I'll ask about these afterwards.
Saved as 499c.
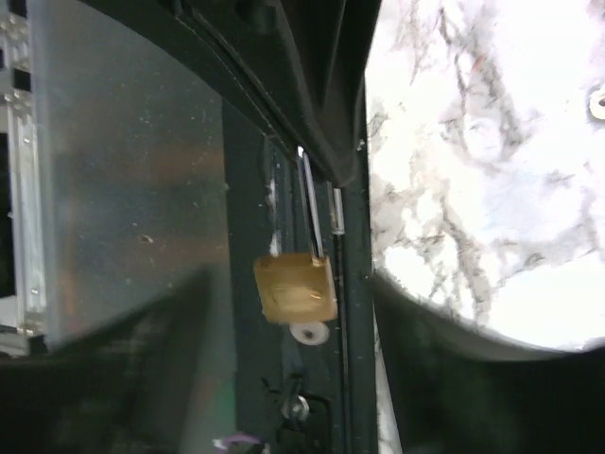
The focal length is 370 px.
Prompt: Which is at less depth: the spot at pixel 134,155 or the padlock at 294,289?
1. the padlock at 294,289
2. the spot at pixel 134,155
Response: 1

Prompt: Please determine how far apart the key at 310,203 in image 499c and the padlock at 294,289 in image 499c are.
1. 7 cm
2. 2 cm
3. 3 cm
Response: 3

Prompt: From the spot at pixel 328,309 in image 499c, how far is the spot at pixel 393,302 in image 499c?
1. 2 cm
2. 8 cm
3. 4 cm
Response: 3

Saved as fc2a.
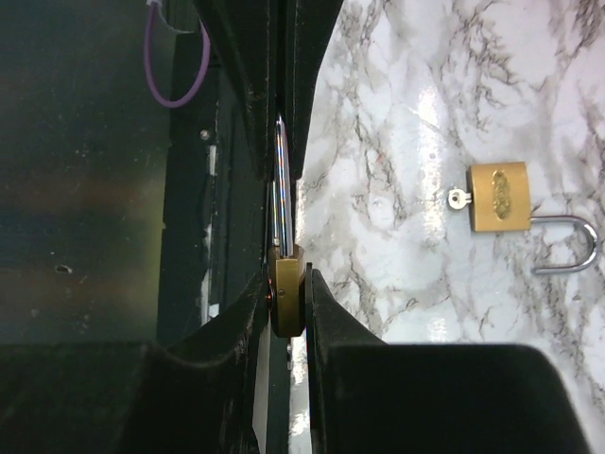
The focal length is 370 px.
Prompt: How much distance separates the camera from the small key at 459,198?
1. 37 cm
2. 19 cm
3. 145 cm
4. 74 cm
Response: 1

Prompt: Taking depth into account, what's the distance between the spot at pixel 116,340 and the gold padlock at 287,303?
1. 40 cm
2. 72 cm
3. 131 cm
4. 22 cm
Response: 1

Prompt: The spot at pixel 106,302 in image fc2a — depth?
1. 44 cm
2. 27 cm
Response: 1

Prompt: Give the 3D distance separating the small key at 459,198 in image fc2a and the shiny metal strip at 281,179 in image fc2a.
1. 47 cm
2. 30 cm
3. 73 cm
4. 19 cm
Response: 2

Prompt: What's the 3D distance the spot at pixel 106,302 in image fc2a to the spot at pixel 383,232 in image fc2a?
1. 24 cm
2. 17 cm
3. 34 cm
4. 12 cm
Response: 3

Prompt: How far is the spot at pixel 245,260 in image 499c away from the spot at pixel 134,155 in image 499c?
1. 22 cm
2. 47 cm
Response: 1

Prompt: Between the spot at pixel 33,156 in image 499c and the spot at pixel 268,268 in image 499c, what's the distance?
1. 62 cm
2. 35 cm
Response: 1

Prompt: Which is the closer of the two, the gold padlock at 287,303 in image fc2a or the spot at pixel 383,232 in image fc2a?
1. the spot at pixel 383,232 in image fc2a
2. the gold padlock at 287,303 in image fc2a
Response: 2

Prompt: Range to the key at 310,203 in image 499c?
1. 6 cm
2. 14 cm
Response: 2

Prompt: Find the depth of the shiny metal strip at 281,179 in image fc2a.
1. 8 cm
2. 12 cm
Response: 2

